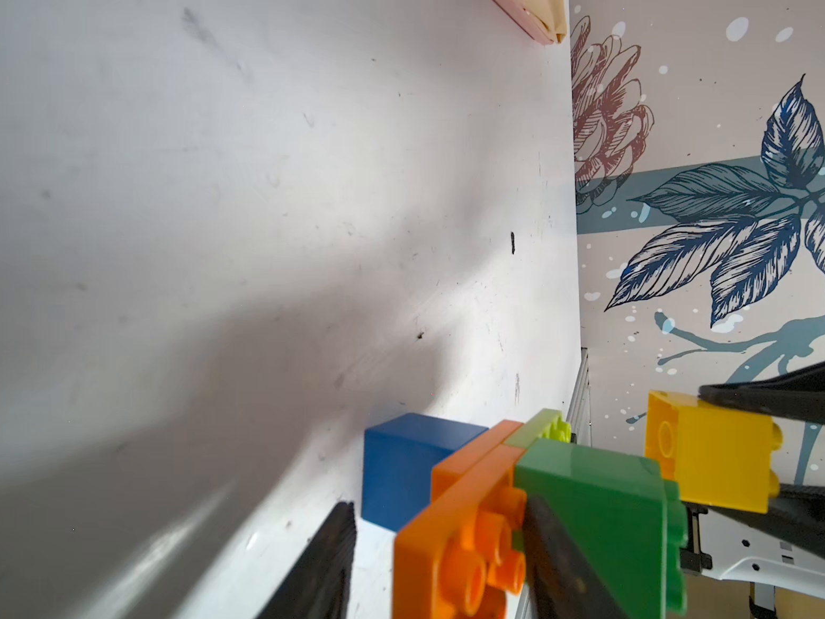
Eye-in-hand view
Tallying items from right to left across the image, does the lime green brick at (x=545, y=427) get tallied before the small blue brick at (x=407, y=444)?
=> yes
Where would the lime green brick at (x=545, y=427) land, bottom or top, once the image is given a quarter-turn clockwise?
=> bottom
